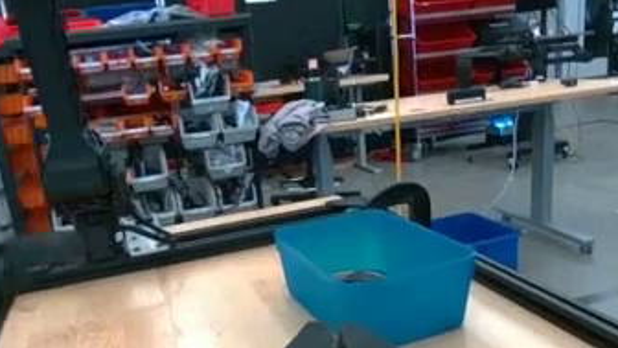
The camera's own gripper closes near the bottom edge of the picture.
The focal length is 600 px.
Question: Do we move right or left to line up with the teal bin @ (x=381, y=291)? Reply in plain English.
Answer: My answer: right.

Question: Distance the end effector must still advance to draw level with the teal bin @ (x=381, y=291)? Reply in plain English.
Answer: Roughly 13.1 inches ahead of the tips.

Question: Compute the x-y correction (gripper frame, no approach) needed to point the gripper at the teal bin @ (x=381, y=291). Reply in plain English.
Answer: Shift 3.0 inches to the right and 5.8 inches down.

